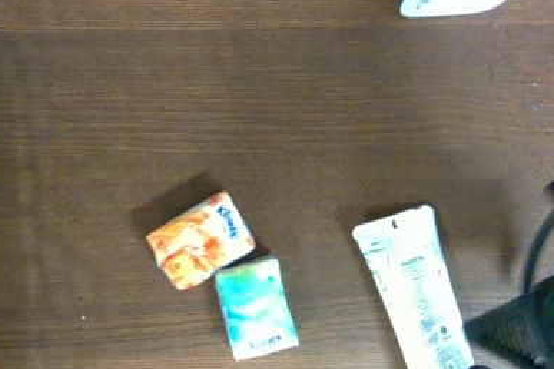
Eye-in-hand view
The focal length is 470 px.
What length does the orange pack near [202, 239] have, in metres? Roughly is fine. It measures roughly 0.08 m.
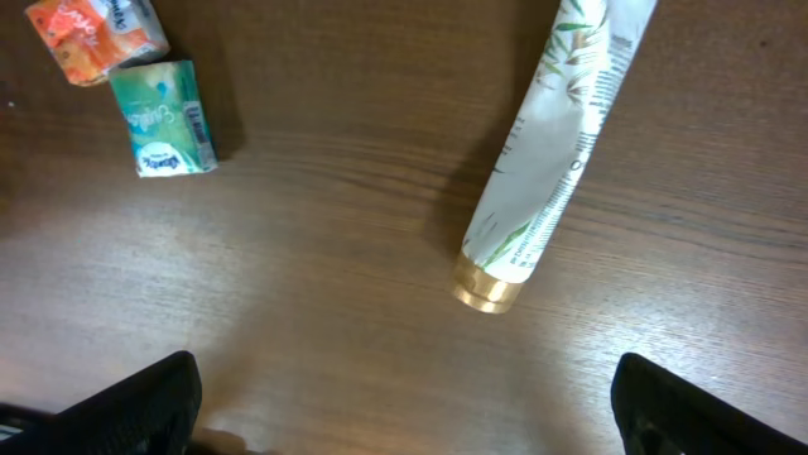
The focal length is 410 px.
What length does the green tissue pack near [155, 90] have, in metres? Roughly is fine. It measures roughly 0.07 m.
